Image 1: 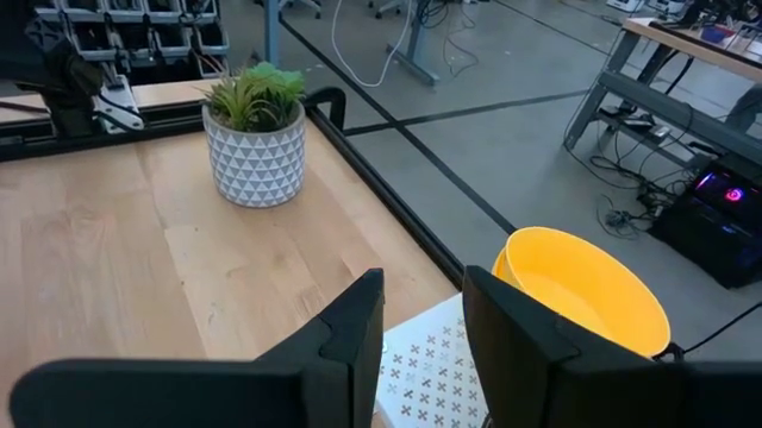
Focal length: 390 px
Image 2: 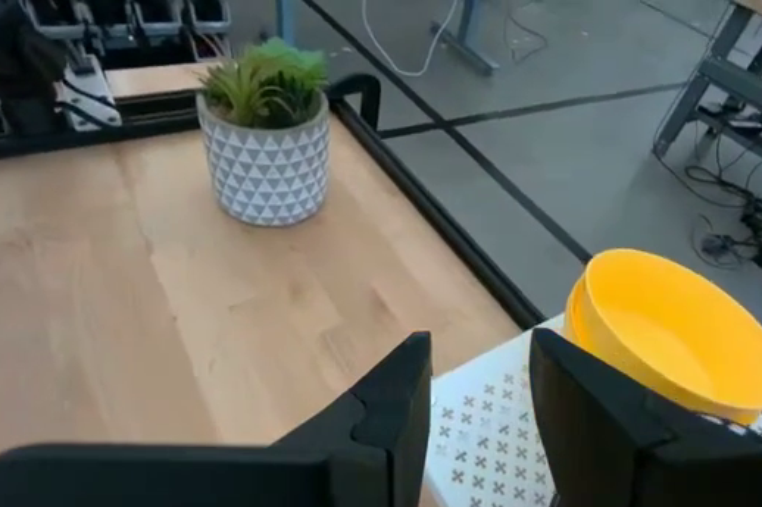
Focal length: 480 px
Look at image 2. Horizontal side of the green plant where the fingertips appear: right
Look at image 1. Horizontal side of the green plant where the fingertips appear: right
